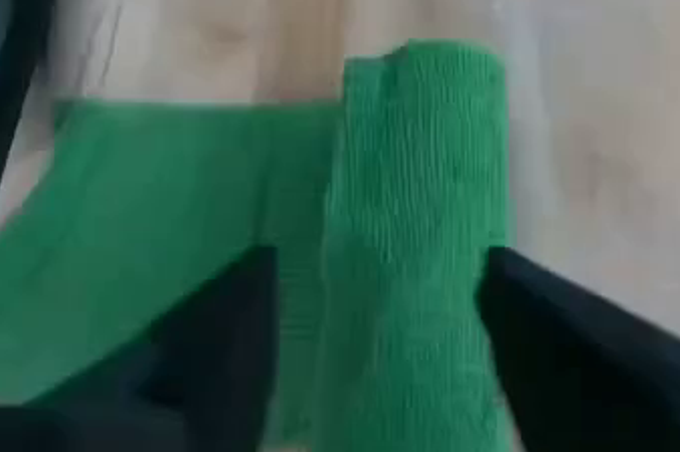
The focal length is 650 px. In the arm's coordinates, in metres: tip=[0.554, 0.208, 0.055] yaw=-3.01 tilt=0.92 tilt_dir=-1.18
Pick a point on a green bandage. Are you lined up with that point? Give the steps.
Green bandage: pixel (403, 260)
Where the gripper would land if lowered vertically: (437, 346)
Gap right in the picture ~ -0.006 m
Gap up in the picture ~ 0.022 m
Picture right, in the arm's axes = (cos(yaw), sin(yaw)) = (cos(-3.01), sin(-3.01)) = (-0.991, -0.131)
Picture up, in the arm's axes = (-sin(yaw), cos(yaw)) = (0.131, -0.991)
Move = gap right * picture right + gap up * picture up = -0.006 * (-0.991, -0.131) + 0.022 * (0.131, -0.991) = (0.009, -0.021) m
New position = tip + move = (0.554, 0.208) + (0.009, -0.021) = (0.563, 0.187) m
Length of the move = sqrt(0.009**2 + (-0.021)**2) = 0.023 m
Lined up (within 0.02 m)? 0.023 >= 0.02, so no
